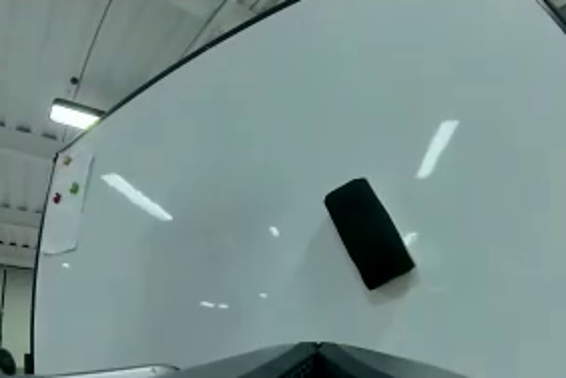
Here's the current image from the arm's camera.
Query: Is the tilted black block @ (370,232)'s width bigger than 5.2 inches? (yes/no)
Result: No.
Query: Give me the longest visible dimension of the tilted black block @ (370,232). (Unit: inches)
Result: Roughly 4.3 inches.
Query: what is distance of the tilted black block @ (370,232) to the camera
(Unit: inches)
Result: Close to 11.6 inches.
